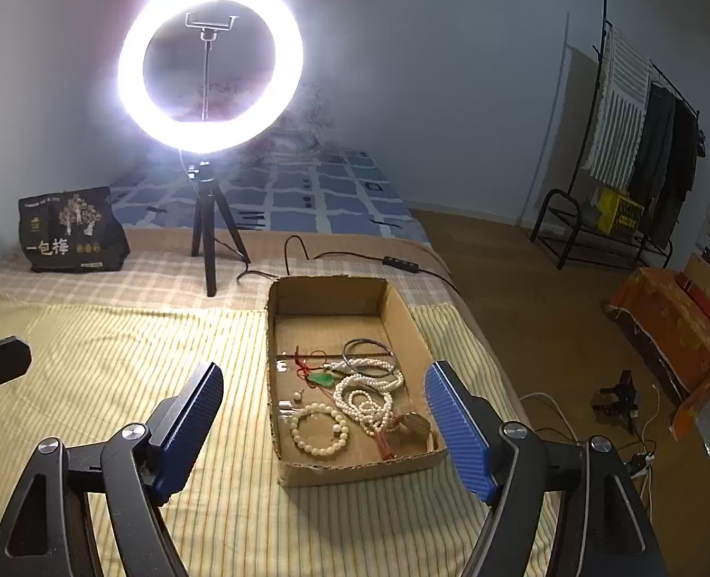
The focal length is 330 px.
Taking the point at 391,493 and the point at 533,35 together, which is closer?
the point at 391,493

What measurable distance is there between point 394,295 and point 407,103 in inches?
56.50

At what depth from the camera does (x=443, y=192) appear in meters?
1.808

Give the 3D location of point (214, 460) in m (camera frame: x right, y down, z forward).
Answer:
(-0.130, 0.168, 0.261)

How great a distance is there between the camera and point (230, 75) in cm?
33.6

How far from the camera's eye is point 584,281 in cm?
148.7

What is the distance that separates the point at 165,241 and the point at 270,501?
0.519 metres

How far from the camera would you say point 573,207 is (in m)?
1.722

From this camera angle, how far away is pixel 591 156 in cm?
131.7

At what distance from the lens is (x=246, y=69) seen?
13.24 inches

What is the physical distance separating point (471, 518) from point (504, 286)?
121.2 centimetres

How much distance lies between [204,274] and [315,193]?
51.9cm

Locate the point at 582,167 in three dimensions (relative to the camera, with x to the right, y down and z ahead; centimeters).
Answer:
(126.4, -63.6, 137.2)

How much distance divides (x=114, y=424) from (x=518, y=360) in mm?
1048

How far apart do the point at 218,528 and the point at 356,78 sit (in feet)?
5.612

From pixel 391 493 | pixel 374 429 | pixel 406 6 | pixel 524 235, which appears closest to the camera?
pixel 391 493

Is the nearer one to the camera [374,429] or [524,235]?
[374,429]

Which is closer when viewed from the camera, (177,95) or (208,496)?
(208,496)

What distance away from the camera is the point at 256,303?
1.515 ft

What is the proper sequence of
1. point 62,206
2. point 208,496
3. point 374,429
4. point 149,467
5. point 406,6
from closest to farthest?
1. point 149,467
2. point 208,496
3. point 374,429
4. point 62,206
5. point 406,6

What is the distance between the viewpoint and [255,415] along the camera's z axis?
31.3 cm

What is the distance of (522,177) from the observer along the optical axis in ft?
5.854

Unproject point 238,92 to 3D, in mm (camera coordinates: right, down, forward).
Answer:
(-149, -259, 354)
